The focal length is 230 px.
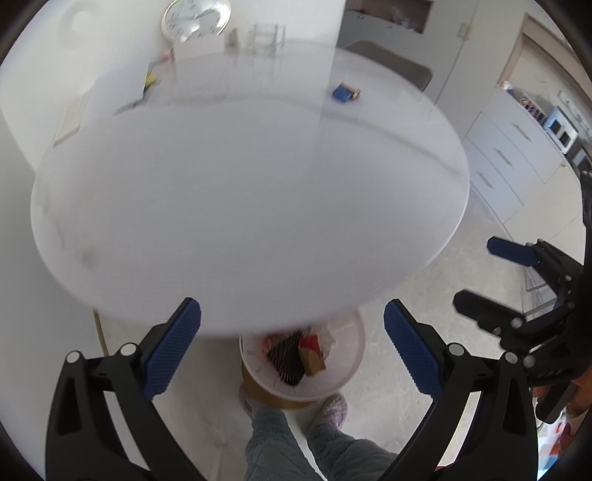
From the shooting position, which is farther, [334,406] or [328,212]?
[334,406]

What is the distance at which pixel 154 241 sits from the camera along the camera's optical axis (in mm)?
235

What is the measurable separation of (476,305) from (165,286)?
0.270 m

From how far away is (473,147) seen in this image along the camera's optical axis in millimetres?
1384

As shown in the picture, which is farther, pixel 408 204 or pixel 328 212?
pixel 408 204

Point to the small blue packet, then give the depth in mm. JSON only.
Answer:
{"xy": [342, 92], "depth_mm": 412}

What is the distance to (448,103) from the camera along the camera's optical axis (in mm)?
1369

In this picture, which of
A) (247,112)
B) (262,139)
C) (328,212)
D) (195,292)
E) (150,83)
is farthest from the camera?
(150,83)

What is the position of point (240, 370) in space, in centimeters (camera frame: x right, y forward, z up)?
(-21.0, 81.2, -53.2)

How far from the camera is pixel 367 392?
0.810 m

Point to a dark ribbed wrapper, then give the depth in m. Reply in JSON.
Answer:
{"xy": [285, 359], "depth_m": 0.494}

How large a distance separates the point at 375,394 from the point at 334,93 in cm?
112.4

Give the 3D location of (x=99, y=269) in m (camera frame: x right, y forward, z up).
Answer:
(-0.239, 0.207, -0.035)

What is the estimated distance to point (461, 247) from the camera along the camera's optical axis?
4.037ft

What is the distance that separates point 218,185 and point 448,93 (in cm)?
215.9

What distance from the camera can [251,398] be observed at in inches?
27.81

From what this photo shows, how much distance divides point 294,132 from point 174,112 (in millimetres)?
261

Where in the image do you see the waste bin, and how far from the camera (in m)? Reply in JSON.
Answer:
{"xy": [352, 344], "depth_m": 0.456}

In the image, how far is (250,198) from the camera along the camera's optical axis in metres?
0.277

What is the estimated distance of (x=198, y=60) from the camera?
1.826 ft

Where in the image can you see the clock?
(195, 16)
